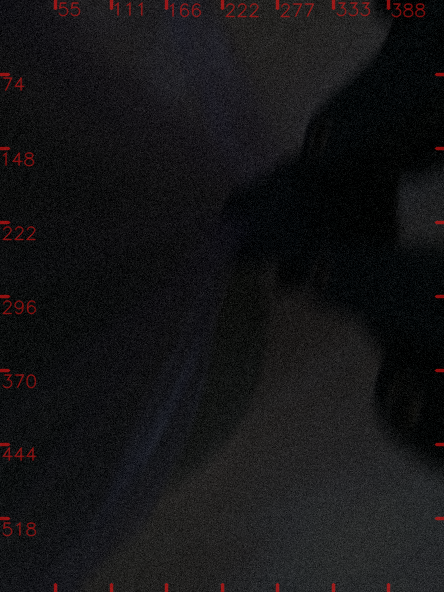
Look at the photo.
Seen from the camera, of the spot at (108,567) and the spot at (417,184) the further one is the spot at (108,567).
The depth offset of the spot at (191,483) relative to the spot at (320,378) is 27 mm.
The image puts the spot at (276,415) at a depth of 171 mm.
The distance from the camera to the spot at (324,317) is 163 mm.
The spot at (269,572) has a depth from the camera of 166 mm.
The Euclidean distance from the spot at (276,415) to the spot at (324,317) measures 45 mm.
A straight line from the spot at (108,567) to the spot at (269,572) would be 90 mm long.
